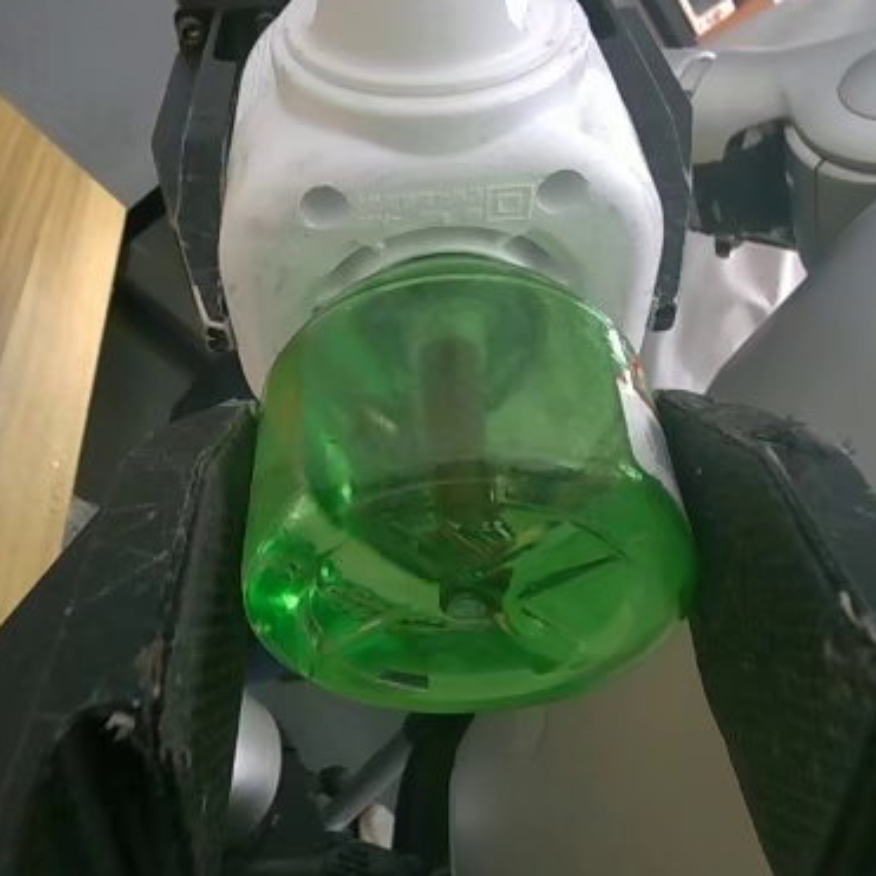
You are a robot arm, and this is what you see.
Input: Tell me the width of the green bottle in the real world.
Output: About 3.7 centimetres
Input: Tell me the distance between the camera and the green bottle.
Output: About 7.8 centimetres
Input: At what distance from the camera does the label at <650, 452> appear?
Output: About 8.2 centimetres
